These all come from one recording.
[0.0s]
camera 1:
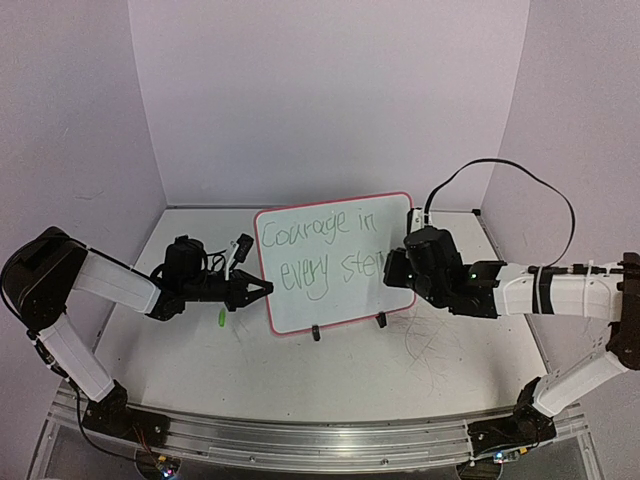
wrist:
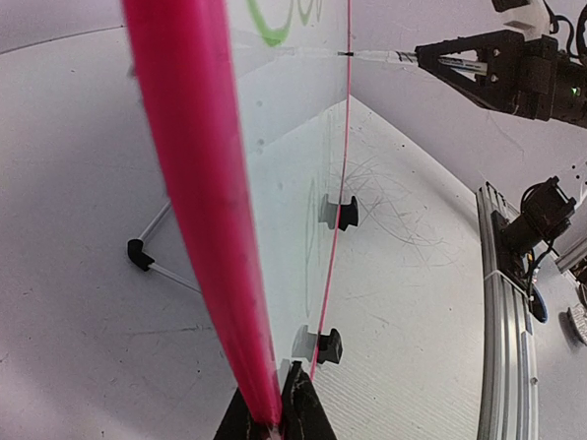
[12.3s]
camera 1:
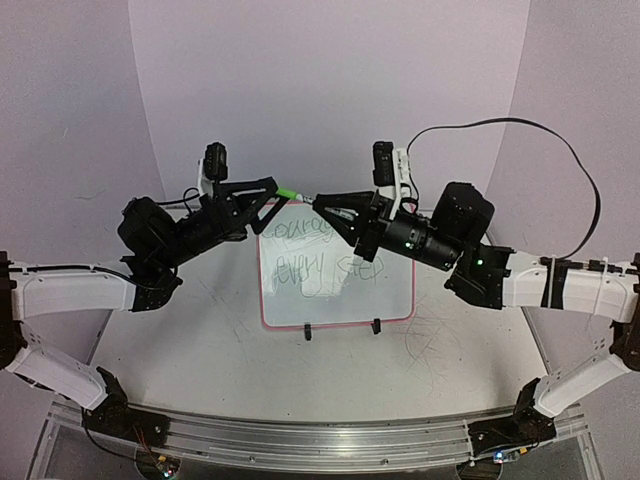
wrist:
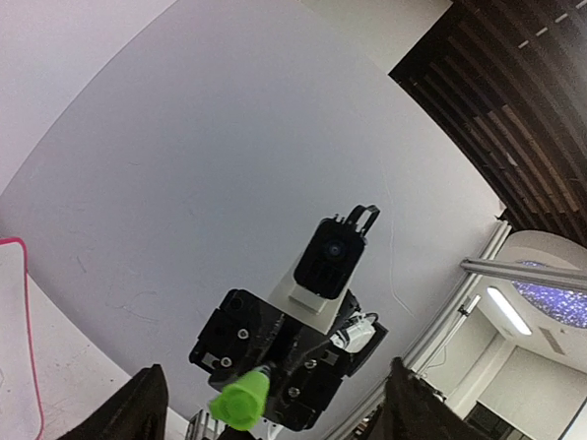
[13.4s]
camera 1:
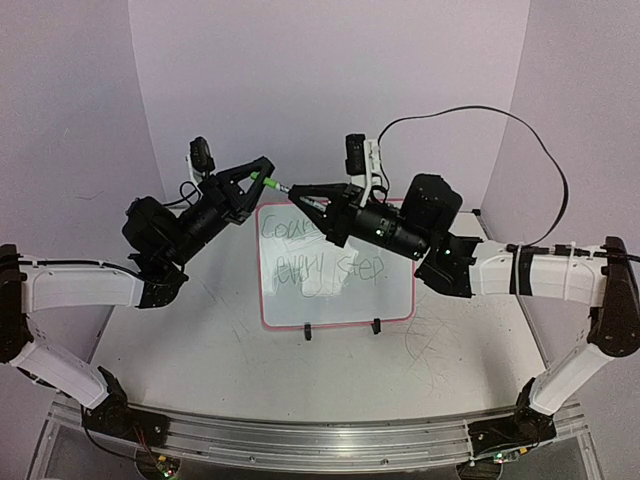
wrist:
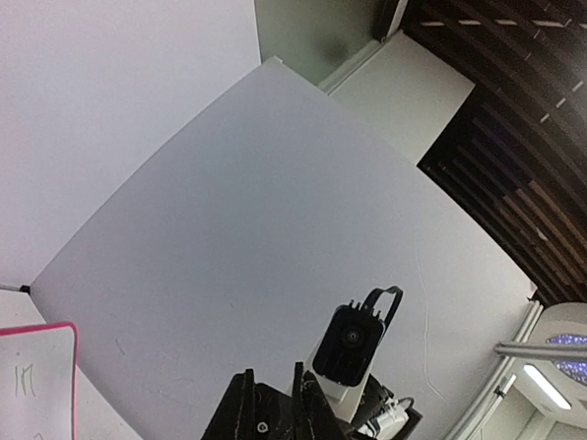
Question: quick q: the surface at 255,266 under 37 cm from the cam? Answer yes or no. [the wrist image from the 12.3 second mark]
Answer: no

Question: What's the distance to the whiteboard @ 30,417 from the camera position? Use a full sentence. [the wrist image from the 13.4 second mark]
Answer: The range from the camera to the whiteboard @ 30,417 is 22.7 cm.

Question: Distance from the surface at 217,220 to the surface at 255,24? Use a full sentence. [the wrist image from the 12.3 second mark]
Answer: The surface at 255,24 and the surface at 217,220 sit about 48.9 cm from each other.

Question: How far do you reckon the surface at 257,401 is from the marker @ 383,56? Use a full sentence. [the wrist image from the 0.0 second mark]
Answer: A straight line from the surface at 257,401 to the marker @ 383,56 would be 26.5 cm long.

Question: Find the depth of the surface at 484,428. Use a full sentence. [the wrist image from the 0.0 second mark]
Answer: The distance from the camera to the surface at 484,428 is 26.1 cm.

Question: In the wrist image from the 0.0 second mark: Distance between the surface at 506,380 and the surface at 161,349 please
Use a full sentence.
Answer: The actual distance between the surface at 506,380 and the surface at 161,349 is close to 36.9 cm.

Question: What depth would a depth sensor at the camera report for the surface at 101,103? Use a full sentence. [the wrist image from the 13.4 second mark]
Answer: From where the picture was taken, the surface at 101,103 is about 56.4 cm away.

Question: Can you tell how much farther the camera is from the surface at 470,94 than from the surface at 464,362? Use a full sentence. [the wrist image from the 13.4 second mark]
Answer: Seen from the camera, the surface at 470,94 lies further off than the surface at 464,362 by about 95.6 cm.

